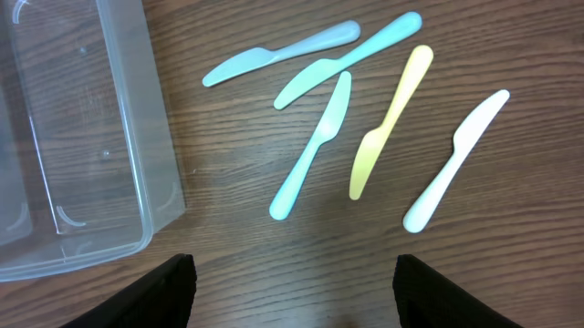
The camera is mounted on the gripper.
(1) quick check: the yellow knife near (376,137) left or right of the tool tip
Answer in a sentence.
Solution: I'm going with right.
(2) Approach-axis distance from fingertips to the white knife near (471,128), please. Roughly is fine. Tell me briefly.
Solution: 0.22 m ahead.
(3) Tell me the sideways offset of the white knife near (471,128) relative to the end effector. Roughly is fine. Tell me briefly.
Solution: Estimate: 0.18 m to the right.
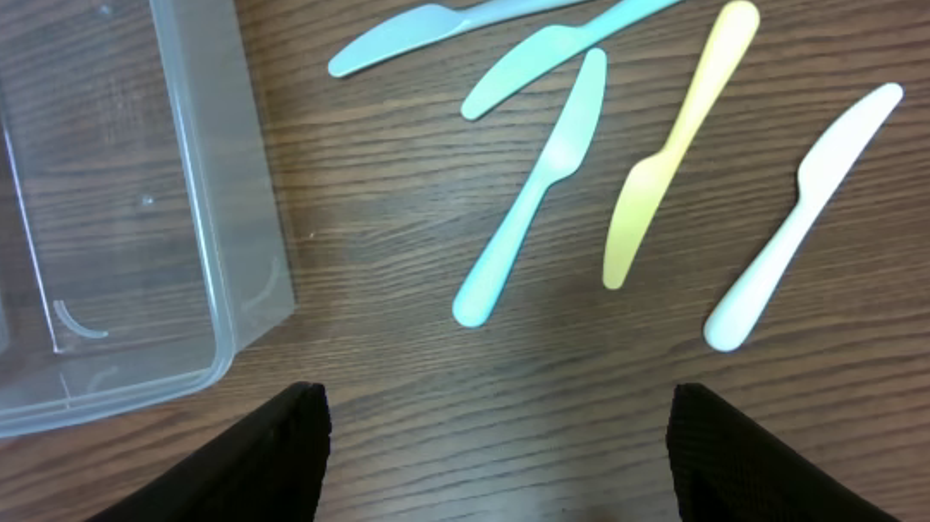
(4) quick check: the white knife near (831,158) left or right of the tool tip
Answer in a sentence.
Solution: I'm going with right.
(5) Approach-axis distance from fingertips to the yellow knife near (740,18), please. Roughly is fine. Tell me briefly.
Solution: 0.25 m ahead.
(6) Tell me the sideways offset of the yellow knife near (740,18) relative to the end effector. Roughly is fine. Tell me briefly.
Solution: Estimate: 0.14 m to the right.
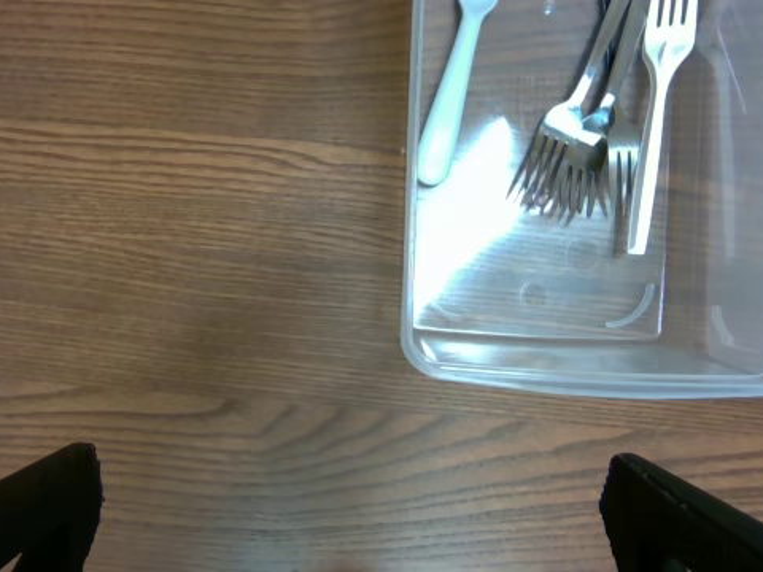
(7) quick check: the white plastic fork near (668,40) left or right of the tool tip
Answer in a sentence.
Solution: I'm going with right.
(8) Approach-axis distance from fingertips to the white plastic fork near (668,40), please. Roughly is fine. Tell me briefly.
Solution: 0.27 m ahead.
